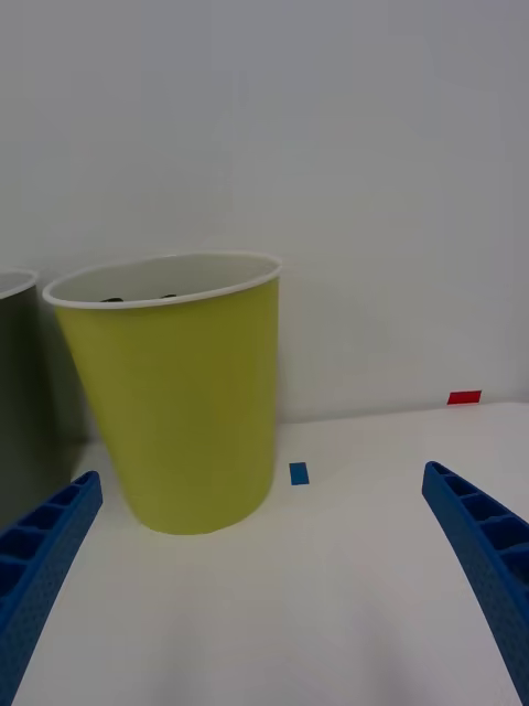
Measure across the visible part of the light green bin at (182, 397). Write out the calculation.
Physical span ≈ 28.3 cm
Opposite edges: (159, 258), (193, 534)
Apparent span = √((193 − 159)² + (534 − 258)²) = 278 px
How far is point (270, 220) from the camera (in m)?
0.466
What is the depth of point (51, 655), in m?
0.304
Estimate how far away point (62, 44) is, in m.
0.394
